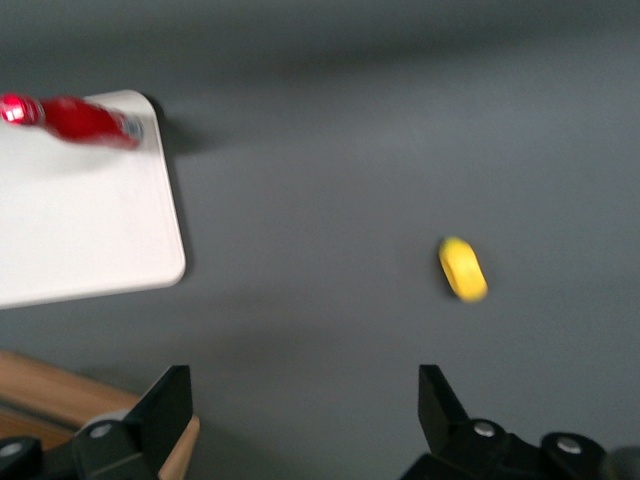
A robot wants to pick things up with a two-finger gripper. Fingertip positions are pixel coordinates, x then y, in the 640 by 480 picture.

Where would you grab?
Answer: [[438, 276], [480, 260]]

